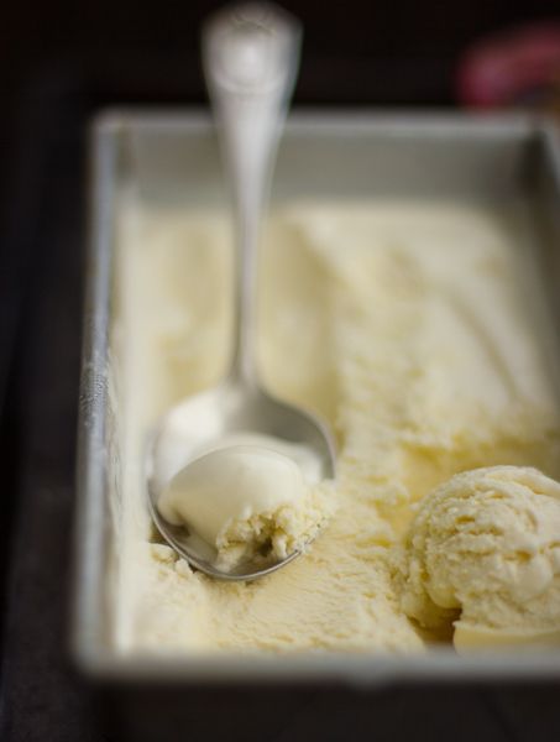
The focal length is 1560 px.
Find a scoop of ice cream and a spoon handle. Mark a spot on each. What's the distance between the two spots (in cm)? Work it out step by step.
Scoop of ice cream: pixel (245, 503), depth ≈ 37.4 cm
Spoon handle: pixel (250, 132), depth ≈ 47.3 cm
Gap across the image ≈ 10.4 cm
Depth gap = 47.3 - 37.4 = 9.9 cm
Distance = sqrt(gap across the image^2 + depth gap^2) = sqrt(10.4^2 + 9.9^2) = 14.4 cm
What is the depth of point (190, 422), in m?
0.417
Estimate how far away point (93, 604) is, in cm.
33.8
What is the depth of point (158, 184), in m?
0.488
